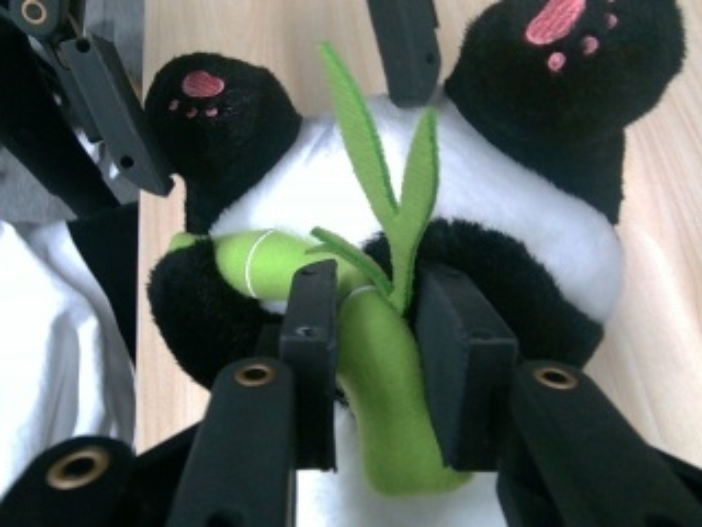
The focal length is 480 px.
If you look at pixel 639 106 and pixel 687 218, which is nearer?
pixel 639 106

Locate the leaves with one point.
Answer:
(391, 198)

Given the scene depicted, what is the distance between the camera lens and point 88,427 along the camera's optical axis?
292 millimetres

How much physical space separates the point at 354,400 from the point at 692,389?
0.176 meters

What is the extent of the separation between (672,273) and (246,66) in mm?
199

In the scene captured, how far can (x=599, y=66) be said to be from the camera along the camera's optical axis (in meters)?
0.110

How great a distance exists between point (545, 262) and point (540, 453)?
0.246 feet

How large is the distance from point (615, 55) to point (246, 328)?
0.375 ft

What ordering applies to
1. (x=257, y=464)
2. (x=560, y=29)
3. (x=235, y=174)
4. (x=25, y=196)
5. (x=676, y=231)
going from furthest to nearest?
(x=25, y=196), (x=676, y=231), (x=235, y=174), (x=560, y=29), (x=257, y=464)

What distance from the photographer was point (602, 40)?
0.357ft

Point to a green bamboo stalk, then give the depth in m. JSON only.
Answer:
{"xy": [380, 385], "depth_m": 0.090}

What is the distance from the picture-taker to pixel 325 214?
136 mm

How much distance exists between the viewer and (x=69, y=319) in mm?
301

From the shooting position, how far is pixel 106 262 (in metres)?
0.351

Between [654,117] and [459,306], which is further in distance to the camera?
[654,117]

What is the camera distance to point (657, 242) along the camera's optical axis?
8.75 inches

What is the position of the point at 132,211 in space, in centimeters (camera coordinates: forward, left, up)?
(39.1, 18.3, 4.3)

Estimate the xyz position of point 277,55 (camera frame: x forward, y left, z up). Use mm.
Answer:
(296, 46, 130)

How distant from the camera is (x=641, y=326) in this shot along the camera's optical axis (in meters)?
0.211
